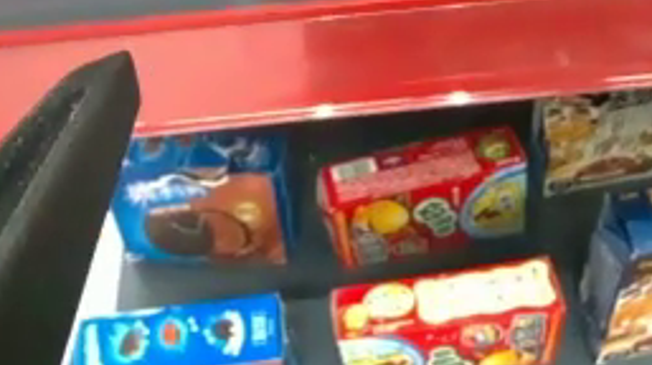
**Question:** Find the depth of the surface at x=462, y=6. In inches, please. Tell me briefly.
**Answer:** Depth: 10.1 inches.

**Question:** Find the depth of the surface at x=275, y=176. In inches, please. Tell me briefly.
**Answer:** Depth: 23.3 inches.

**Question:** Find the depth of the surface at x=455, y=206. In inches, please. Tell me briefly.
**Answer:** Depth: 23.7 inches.

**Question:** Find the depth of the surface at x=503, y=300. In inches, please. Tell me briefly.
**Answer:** Depth: 21.0 inches.

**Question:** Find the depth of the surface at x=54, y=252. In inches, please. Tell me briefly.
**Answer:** Depth: 4.0 inches.

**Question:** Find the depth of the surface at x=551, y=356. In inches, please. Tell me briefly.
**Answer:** Depth: 22.9 inches.

